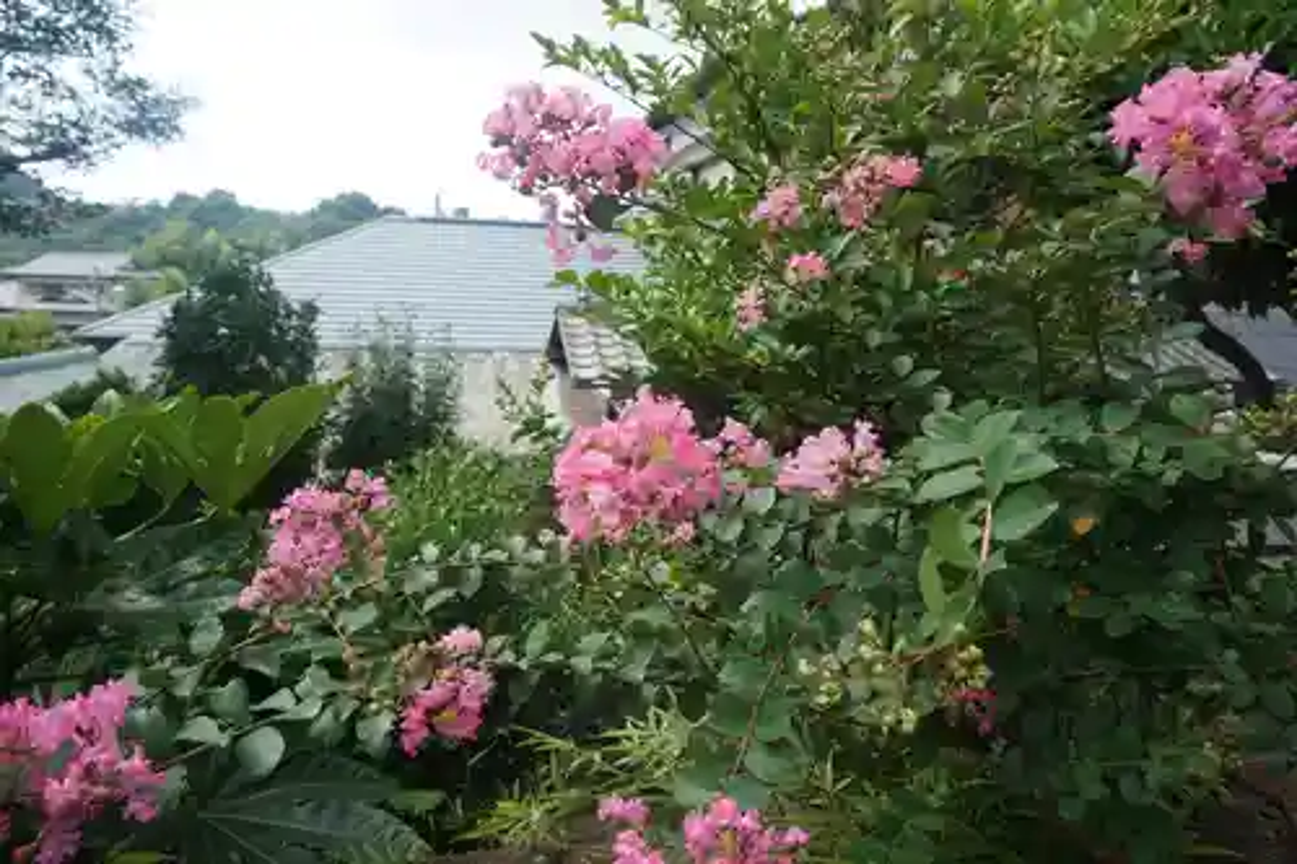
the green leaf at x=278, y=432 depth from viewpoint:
1.8 m
